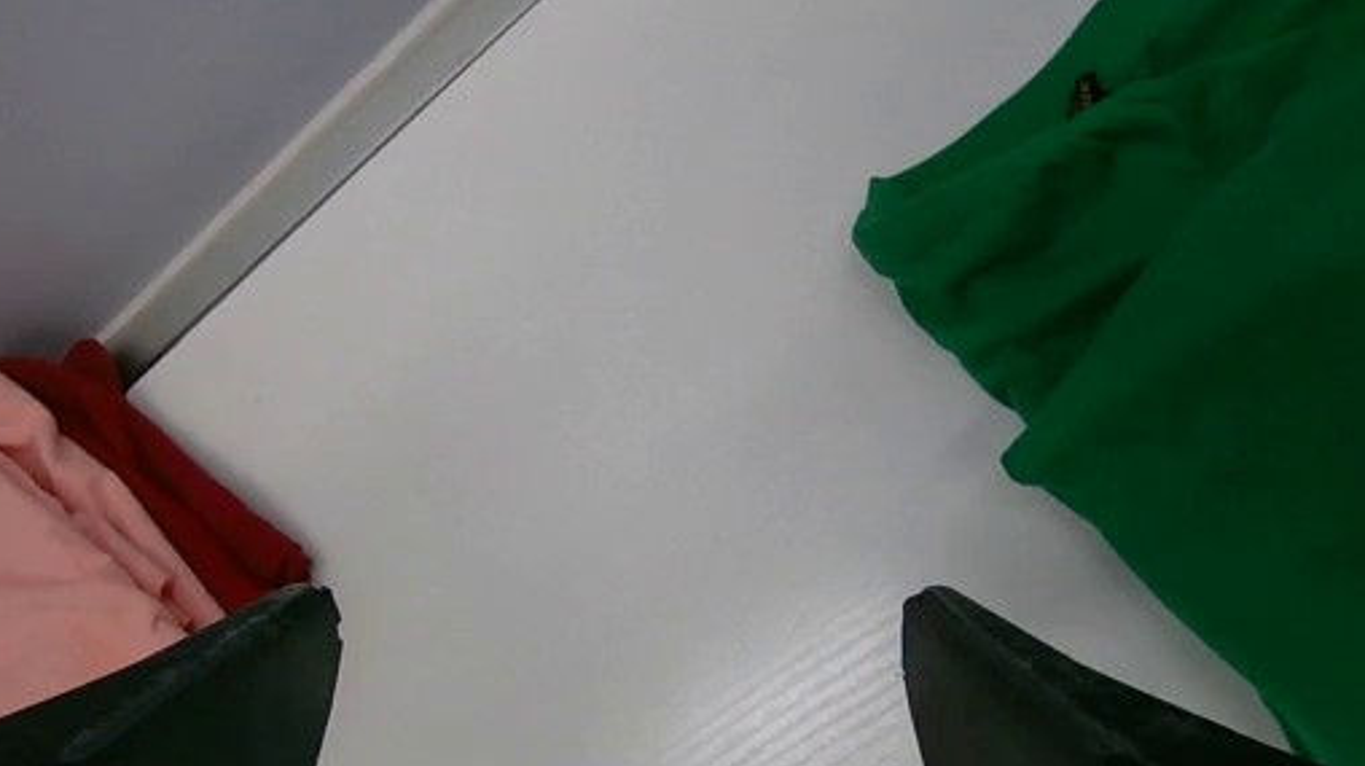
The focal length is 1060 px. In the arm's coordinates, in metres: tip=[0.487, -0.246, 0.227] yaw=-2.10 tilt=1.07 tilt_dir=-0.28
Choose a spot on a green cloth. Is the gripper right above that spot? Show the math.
Green cloth: pixel (1215, 253)
Spot straight below the gripper: (907, 606)
Error right in the image ~ 0.092 m
Error up in the image ~ 0.088 m
Image right, in the arm's axes = (cos(yaw), sin(yaw)) = (cos(-2.10), sin(-2.10)) = (-0.505, -0.863)
Image up, in the arm's axes = (-sin(yaw), cos(yaw)) = (0.863, -0.505)
Move = error right * image right + error up * image up = 0.092 * (-0.505, -0.863) + 0.088 * (0.863, -0.505) = (0.029, -0.124) m
Goal = tip + move = (0.487, -0.246) + (0.029, -0.124) = (0.516, -0.370) m
Length of the move = sqrt(0.029**2 + (-0.124)**2) = 0.127 m
Lined up (within 0.02 m)? 0.127 >= 0.02, so no
